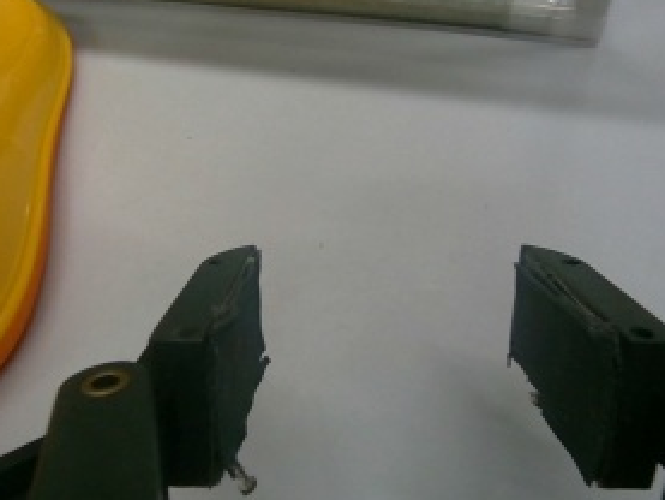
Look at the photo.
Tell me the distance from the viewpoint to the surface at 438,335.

13.1 centimeters

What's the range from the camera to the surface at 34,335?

14.9 centimeters

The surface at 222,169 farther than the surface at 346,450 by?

5.9 centimeters

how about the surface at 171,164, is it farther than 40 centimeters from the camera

no

